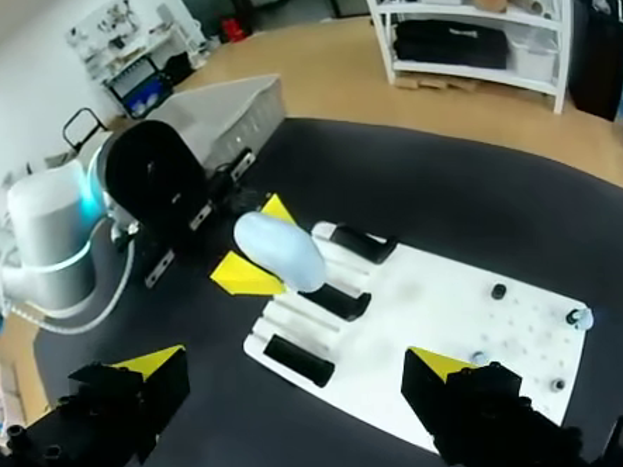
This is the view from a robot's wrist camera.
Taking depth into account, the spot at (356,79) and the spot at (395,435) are 2.2 m apart.
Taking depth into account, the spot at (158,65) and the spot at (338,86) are 3.2 m apart.
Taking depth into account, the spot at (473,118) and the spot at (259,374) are 1.7 m apart.
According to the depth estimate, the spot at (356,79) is 1.9 m from the camera.
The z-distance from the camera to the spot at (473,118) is 1.4 m.
